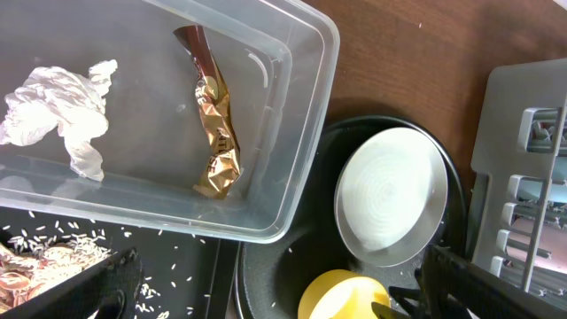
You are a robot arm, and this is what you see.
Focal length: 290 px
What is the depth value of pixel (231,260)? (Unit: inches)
12.5 inches
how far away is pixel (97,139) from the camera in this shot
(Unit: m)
0.262 metres
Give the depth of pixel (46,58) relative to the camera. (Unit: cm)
24.2 centimetres
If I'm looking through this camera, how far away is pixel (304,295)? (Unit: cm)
35.3 centimetres
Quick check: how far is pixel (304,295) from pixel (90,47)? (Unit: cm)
34.6 centimetres
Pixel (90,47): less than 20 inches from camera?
Yes
